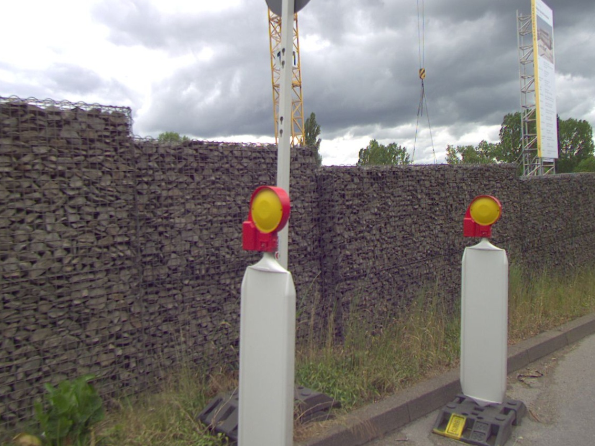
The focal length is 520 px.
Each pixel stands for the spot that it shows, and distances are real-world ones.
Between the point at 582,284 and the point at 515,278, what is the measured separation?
6.99 ft

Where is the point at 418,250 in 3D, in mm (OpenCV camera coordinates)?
(1303, 279, 5781)

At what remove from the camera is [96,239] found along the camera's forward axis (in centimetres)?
320

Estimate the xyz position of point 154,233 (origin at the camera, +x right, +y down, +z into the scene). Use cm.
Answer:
(-104, 7, 371)

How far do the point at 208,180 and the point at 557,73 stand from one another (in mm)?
19804

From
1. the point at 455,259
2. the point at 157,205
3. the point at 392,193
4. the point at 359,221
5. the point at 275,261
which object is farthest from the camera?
the point at 455,259

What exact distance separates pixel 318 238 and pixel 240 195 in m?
1.00

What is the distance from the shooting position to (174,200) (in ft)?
12.6

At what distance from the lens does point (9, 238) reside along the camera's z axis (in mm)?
2879

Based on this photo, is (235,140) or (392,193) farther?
(392,193)

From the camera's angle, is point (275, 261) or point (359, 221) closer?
point (275, 261)

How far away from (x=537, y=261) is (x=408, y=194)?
3.35 m

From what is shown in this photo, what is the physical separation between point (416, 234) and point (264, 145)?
2117 mm

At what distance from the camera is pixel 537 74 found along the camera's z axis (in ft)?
59.2

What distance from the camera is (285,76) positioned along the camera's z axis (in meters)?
3.34

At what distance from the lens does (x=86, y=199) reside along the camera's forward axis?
10.4ft

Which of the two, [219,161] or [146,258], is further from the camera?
[219,161]

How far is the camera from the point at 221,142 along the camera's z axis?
14.0ft

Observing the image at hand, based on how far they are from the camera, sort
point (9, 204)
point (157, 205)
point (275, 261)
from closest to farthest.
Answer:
point (9, 204) < point (157, 205) < point (275, 261)

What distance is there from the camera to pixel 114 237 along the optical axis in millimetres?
3291

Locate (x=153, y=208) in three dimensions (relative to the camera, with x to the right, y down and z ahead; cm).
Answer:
(-105, -10, 373)

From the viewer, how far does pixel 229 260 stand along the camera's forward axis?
4194 mm

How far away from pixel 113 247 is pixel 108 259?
0.26ft
